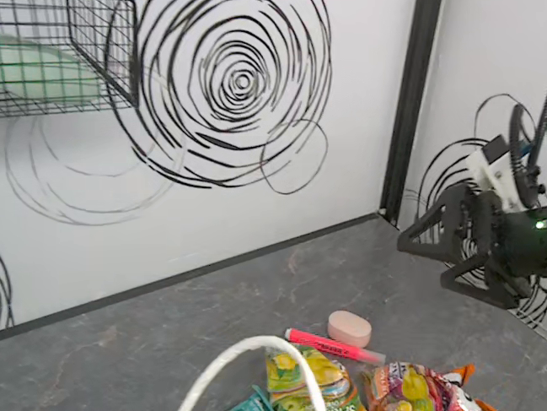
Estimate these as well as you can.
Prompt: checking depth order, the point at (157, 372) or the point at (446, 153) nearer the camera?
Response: the point at (157, 372)

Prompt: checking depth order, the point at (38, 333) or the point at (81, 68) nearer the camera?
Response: the point at (81, 68)

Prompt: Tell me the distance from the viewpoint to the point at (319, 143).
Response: 92.5 cm

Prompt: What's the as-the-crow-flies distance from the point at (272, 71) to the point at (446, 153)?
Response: 32.3 cm

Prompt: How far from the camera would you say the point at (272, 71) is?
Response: 83.2 cm

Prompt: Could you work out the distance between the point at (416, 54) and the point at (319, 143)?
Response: 21.3 cm

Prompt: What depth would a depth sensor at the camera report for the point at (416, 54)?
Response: 93.2 cm

